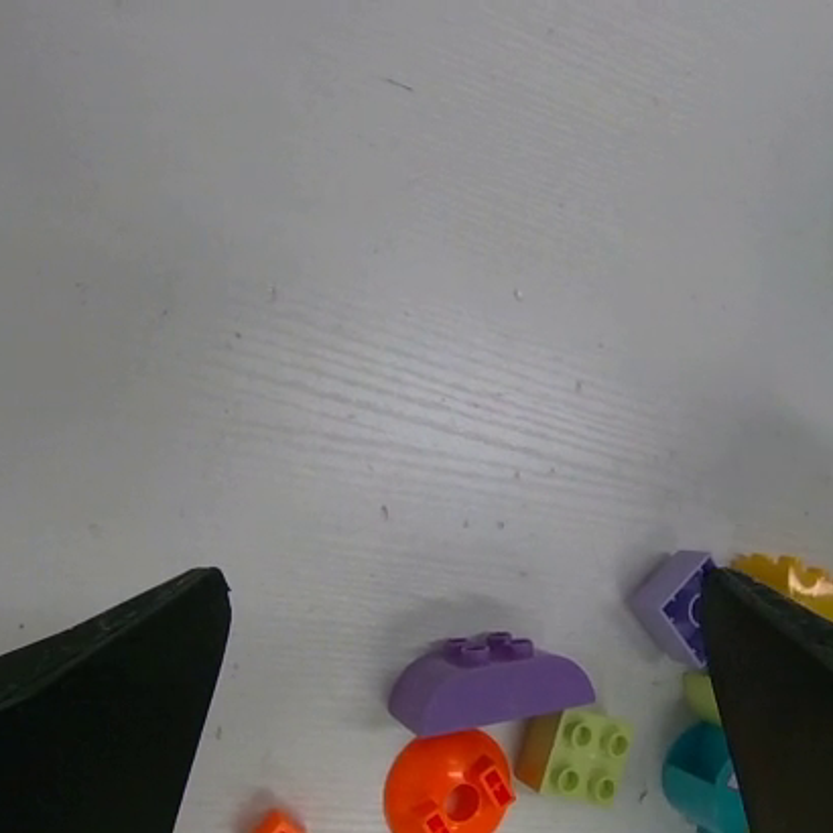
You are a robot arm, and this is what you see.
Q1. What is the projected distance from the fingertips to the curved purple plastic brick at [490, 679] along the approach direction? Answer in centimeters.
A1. ~3.5 cm

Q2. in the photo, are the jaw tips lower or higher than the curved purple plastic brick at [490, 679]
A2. higher

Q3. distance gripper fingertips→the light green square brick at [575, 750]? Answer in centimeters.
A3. ~15.6 cm

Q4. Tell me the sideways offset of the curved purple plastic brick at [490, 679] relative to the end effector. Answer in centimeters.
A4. right 0.6 cm

